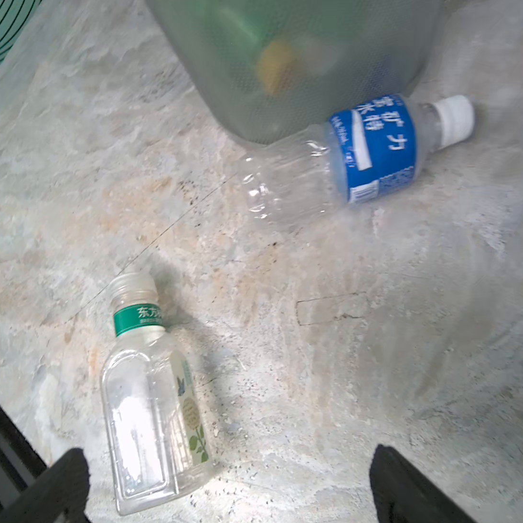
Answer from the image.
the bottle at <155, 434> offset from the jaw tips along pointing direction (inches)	3
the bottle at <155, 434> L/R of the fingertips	left
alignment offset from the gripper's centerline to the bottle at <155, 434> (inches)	left by 2; down by 4
